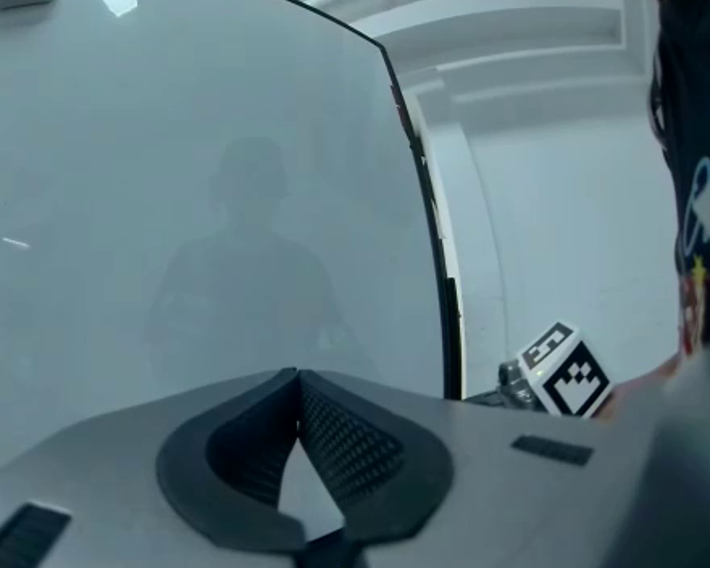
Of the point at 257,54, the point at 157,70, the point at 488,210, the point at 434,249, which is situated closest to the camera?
the point at 157,70

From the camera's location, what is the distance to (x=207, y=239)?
189 millimetres

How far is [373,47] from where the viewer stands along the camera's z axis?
0.418m

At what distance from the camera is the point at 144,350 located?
150 millimetres

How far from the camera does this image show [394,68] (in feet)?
2.421

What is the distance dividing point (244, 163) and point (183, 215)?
3.44 inches

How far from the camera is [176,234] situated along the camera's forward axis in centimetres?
17.1

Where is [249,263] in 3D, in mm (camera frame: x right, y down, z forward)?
(-99, -18, 214)

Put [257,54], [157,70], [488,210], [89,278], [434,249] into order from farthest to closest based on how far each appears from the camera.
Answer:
[488,210] → [434,249] → [257,54] → [157,70] → [89,278]

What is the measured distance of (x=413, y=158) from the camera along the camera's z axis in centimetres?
41.0

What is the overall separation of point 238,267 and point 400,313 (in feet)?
0.727

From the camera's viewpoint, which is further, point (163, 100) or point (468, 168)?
point (468, 168)

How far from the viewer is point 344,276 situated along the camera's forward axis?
0.284 metres

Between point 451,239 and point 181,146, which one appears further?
point 451,239

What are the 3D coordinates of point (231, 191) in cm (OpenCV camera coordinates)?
(-11.9, -9.1, 20.6)

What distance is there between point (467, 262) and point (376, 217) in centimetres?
41.1

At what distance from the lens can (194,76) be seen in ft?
0.583

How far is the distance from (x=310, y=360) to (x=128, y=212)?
226mm

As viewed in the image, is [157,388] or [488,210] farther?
[488,210]

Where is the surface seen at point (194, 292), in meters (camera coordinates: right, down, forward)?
(-0.136, 0.011, 0.180)

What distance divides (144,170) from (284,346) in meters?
0.217

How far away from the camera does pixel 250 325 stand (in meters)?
0.211

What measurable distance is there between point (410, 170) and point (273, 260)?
30.0 cm
